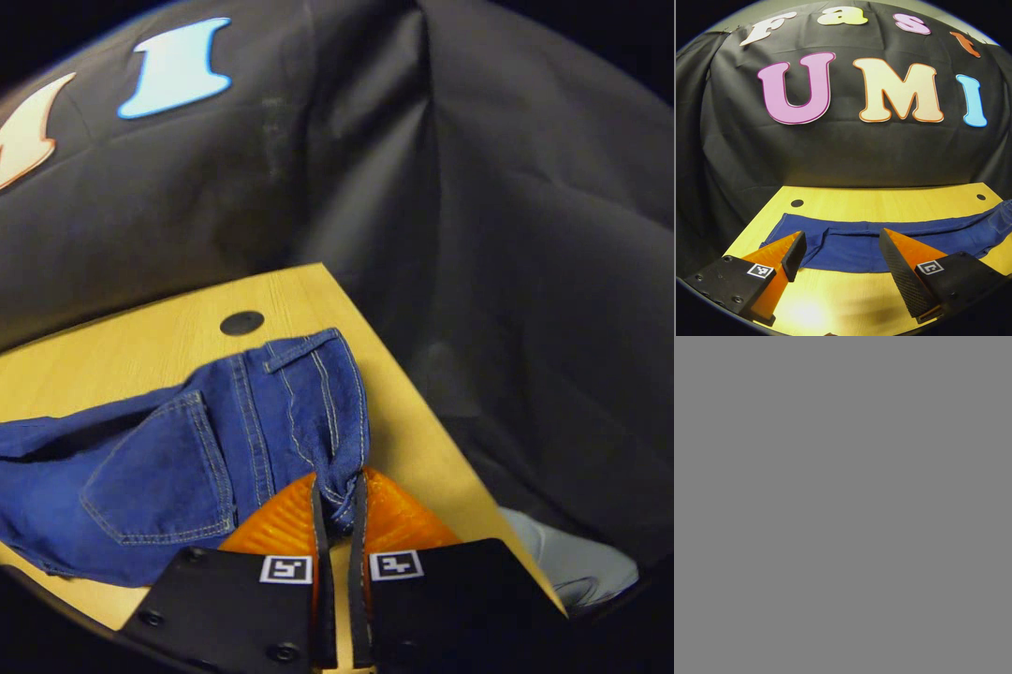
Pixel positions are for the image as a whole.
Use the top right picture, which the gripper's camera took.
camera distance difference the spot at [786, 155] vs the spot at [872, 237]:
0.224 m.
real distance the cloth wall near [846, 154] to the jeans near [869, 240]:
0.358 m.
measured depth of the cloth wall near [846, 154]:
0.568 m.
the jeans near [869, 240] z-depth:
0.358 m.
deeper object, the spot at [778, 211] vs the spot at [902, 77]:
The spot at [778, 211].
